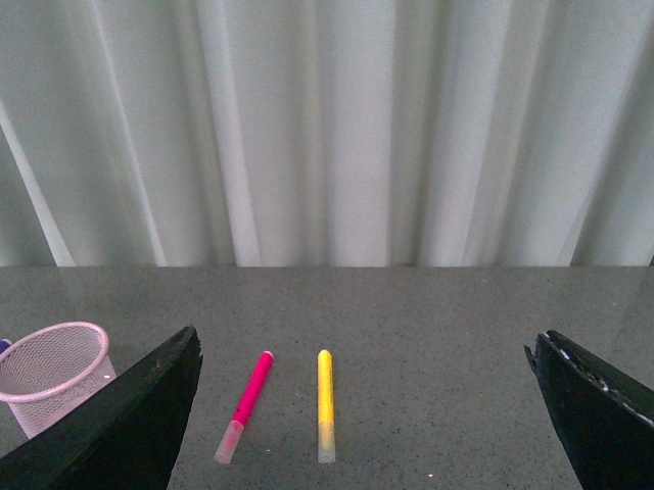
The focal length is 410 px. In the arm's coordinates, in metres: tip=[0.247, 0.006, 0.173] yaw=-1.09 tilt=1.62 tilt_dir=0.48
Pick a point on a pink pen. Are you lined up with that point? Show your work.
Pink pen: pixel (246, 403)
Spot straight below the gripper: below the image
Error right in the image ≈ -0.095 m
Error up in the image ≈ 0.211 m
Image right, in the arm's axes = (cos(yaw), sin(yaw)) = (cos(-1.09), sin(-1.09)) = (0.462, -0.887)
Image up, in the arm's axes = (-sin(yaw), cos(yaw)) = (0.887, 0.462)
Move = error right · image right + error up · image up = -0.095 · (0.462, -0.887) + 0.211 · (0.887, 0.462) = (0.143, 0.182) m
New position = tip + move = (0.247, 0.006) + (0.143, 0.182) = (0.390, 0.188) m
Length of the move = √(0.143² + 0.182²) = 0.231 m
Lined up (within 0.02 m)? 0.231 ≥ 0.02, so no
